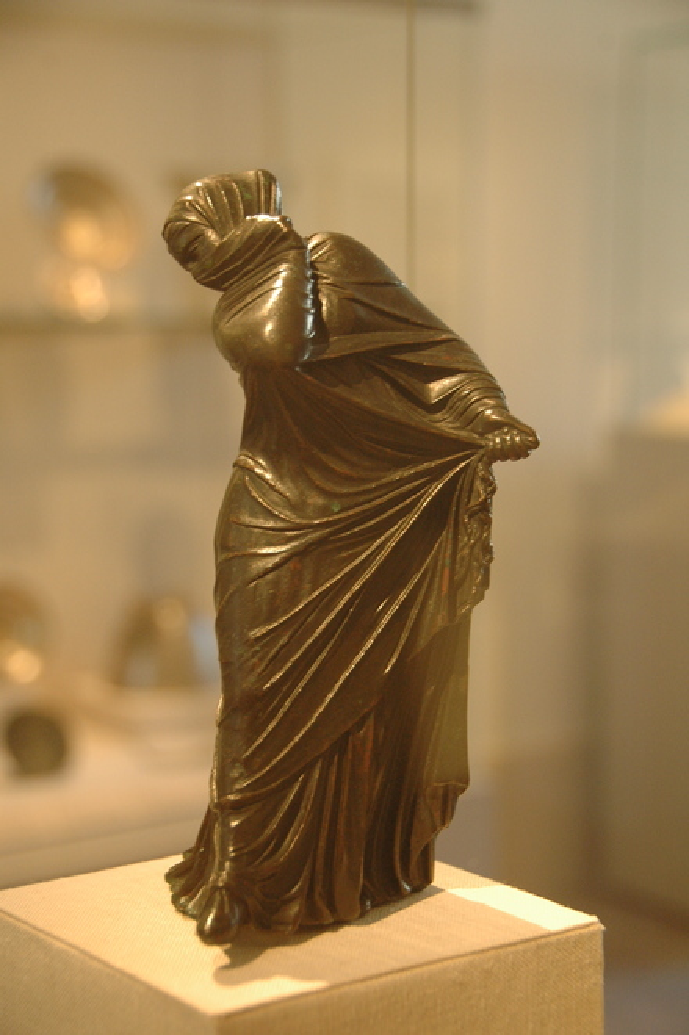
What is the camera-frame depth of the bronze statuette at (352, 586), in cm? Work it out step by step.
Edges: (383, 263), (290, 932)
Real size across the view ≈ 18.8 cm
Apparent size = √((383 − 290)² + (932 − 263)²) = 675 px
Focal length ≈ 2240 px
Depth = focal length × real size ÷ apparent size = 2240 × 18.8 ÷ 675 = 62.4 cm
